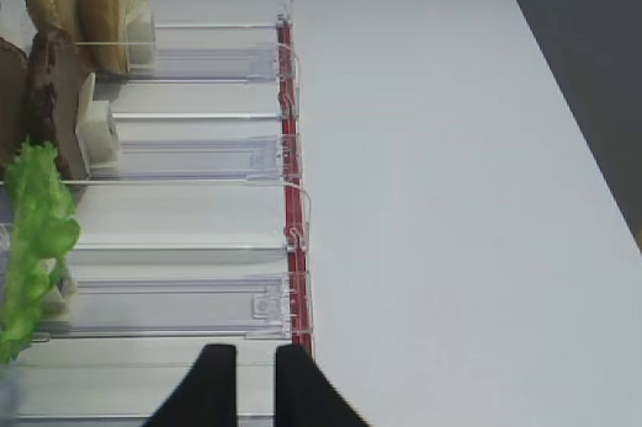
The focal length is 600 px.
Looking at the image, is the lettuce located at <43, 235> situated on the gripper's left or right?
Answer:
left
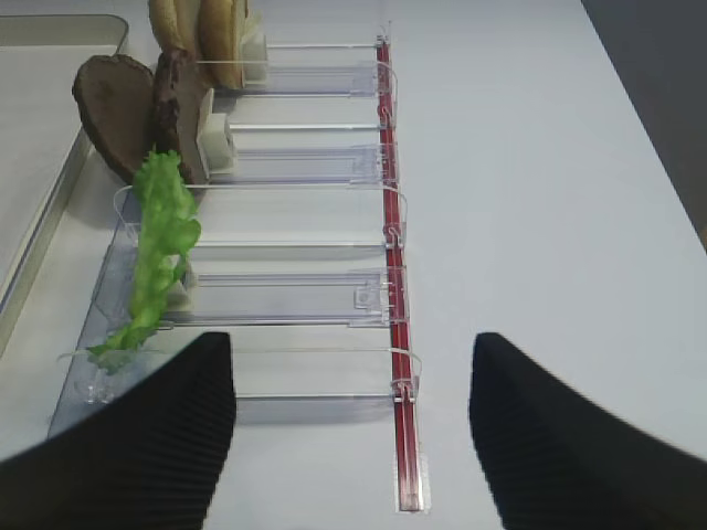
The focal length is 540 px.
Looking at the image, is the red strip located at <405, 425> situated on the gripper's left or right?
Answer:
right
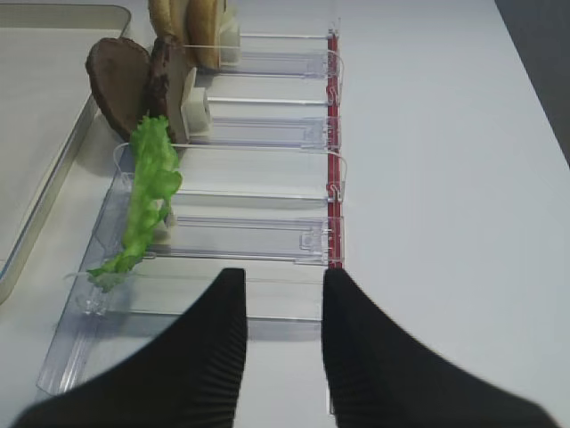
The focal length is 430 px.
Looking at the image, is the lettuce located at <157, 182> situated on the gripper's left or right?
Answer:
left
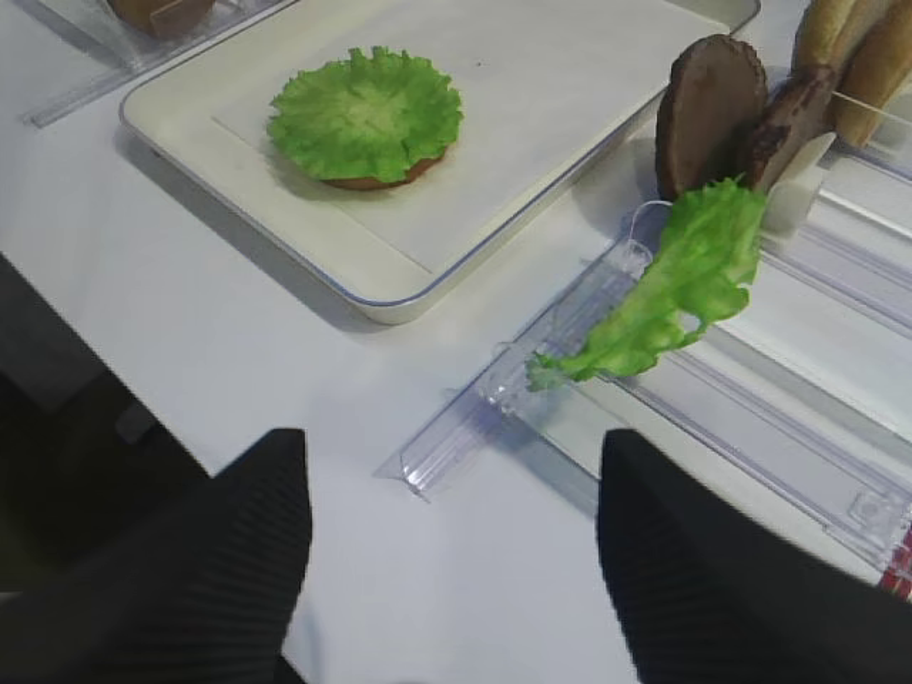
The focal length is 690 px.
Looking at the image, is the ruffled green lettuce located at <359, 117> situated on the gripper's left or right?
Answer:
left
